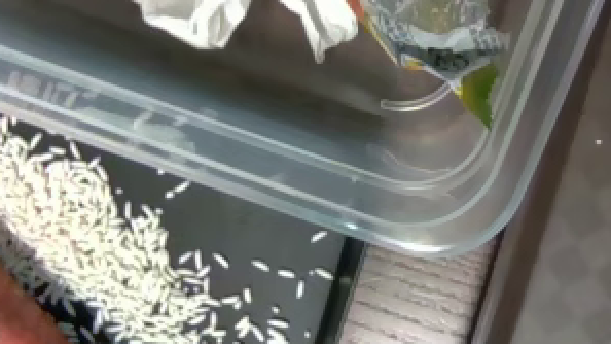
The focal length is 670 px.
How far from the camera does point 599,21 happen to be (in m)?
0.202

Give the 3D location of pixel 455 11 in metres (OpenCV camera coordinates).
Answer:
(0.034, -0.037, 0.149)

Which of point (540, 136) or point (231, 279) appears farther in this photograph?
point (231, 279)

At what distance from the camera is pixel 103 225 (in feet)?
0.833

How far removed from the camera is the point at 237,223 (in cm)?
24.3

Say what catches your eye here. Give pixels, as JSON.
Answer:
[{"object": "clear tub", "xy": [564, 38]}]

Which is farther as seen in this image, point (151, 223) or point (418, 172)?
point (151, 223)

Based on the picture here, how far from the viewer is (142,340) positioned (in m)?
0.258

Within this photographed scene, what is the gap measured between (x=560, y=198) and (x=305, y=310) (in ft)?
0.319

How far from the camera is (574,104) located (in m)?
0.209

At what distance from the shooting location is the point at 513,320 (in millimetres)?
225

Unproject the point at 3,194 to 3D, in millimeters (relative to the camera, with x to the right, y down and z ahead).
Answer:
(-104, 7, 260)

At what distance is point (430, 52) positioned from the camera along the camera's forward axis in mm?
145

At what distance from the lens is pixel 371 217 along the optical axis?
5.46 inches

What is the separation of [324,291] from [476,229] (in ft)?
0.381

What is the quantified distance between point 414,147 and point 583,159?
5.7 cm

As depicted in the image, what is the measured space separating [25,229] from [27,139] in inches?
1.28

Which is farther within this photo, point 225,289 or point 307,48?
point 225,289
